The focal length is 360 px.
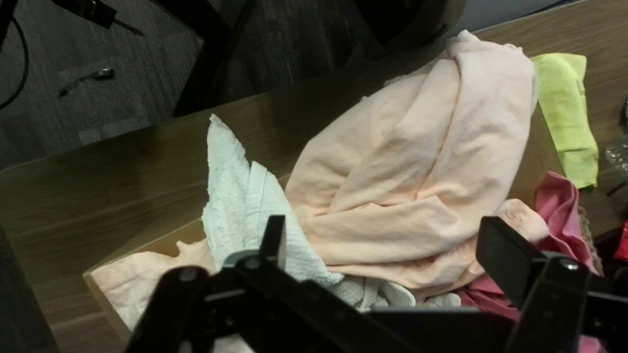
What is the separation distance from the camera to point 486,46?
0.35m

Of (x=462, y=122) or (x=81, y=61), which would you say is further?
(x=81, y=61)

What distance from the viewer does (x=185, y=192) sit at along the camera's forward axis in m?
0.59

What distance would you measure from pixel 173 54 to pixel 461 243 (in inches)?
48.24

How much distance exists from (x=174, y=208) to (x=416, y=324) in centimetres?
57.2

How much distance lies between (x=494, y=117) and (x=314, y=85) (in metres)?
0.33

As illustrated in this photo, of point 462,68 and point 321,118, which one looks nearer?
point 462,68

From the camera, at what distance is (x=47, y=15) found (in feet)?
3.98

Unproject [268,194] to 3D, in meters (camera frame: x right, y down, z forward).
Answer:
(-0.041, 0.014, 0.312)

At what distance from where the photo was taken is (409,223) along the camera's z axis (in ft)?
0.95

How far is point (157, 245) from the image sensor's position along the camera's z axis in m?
0.34

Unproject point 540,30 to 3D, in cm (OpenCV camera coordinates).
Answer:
(35.5, -23.4, 56.8)

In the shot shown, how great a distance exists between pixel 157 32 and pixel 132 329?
1.17 m

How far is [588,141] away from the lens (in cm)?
57.0

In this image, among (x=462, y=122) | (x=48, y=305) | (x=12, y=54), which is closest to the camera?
(x=462, y=122)

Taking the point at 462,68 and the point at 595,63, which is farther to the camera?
the point at 595,63

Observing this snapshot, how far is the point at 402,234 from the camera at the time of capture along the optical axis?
0.956 ft

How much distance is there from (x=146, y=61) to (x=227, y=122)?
86.7 cm

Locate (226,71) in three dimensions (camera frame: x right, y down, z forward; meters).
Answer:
(-0.308, -0.372, 1.252)

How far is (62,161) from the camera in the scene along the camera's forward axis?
580 millimetres

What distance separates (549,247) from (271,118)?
0.41m

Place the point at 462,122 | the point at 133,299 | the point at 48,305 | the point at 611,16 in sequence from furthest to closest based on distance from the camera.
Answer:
the point at 48,305 → the point at 611,16 → the point at 133,299 → the point at 462,122

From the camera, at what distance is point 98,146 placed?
1.897 feet
